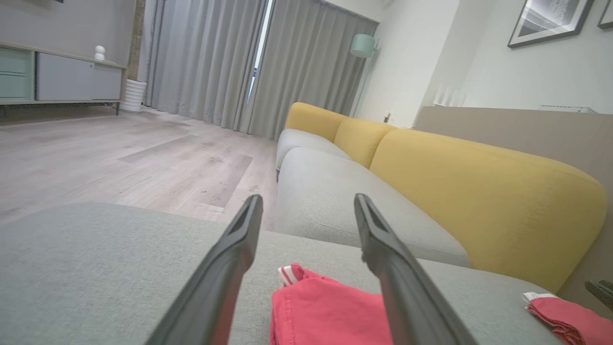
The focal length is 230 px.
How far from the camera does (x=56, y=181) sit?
38.38 inches

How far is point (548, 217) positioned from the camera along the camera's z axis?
0.61m

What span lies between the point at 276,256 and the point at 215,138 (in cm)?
259.3

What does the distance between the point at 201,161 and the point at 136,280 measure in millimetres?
1686

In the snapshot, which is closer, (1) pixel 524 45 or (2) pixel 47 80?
(1) pixel 524 45

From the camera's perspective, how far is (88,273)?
0.757 feet

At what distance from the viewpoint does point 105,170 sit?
119.7 centimetres

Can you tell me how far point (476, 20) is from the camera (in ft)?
5.37

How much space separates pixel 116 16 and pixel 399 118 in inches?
120.27

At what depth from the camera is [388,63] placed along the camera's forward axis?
2603mm

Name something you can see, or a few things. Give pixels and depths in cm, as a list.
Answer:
- garment (325,311): 20.7 cm

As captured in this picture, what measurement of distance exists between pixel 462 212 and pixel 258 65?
10.857ft

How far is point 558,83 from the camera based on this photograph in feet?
3.60

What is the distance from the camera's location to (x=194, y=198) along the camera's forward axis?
1208mm

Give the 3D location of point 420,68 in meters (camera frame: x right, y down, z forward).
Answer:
(0.951, -0.941, 1.908)

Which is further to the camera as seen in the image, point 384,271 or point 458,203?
point 458,203

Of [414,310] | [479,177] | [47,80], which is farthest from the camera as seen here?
[47,80]

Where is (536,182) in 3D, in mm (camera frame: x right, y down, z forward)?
(647, 1, 629)
